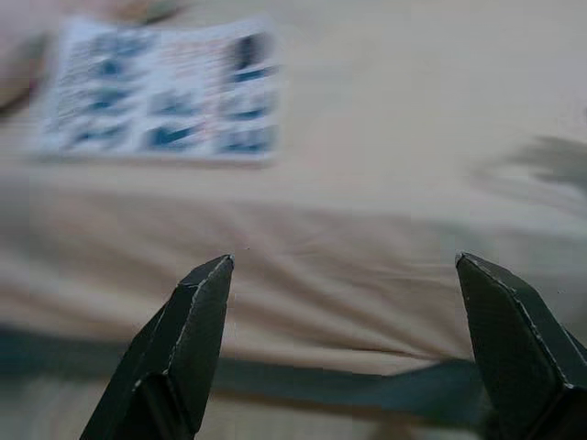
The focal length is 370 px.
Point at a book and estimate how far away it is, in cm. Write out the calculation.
Pixel: (157, 92)
Endpoints: (43, 84), (279, 90)
Span in pixels = √((279 − 43)² + (90 − 84)²) = 236 px
Real span ≈ 22.0 cm
Distance = focal length × real span / span in pixels = 370 × 22.0 / 236 = 34.5 cm
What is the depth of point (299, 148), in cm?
32.0
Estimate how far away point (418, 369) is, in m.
0.341
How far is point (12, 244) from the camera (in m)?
0.304
